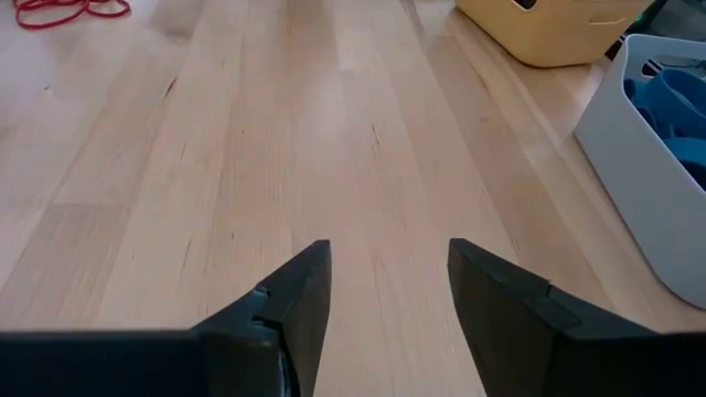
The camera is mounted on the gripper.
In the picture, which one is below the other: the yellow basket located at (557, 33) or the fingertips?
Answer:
the fingertips
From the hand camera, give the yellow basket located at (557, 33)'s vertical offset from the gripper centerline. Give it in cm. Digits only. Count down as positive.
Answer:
-8.6
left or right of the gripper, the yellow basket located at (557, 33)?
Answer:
right
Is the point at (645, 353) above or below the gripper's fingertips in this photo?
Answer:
below
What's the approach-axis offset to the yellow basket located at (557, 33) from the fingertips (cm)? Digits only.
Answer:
29.6
